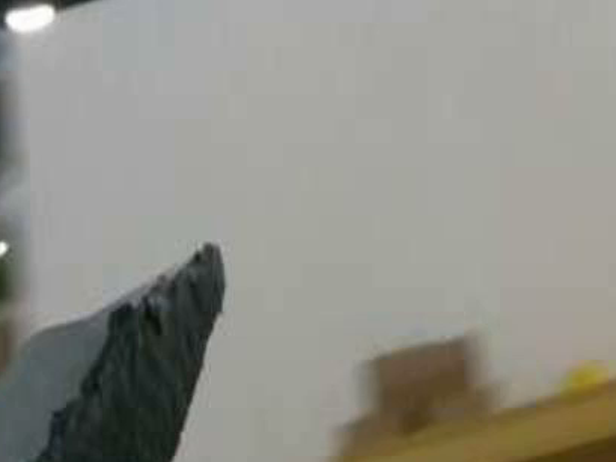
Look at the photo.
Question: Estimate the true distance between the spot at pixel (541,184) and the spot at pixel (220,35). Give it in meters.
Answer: 1.21

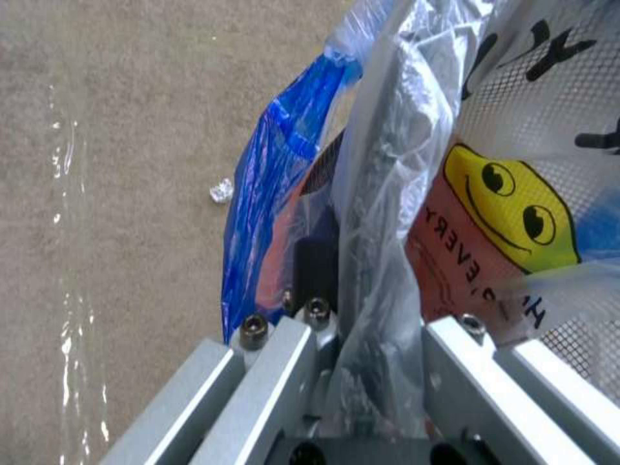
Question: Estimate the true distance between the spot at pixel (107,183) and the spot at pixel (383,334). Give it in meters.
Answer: 0.44

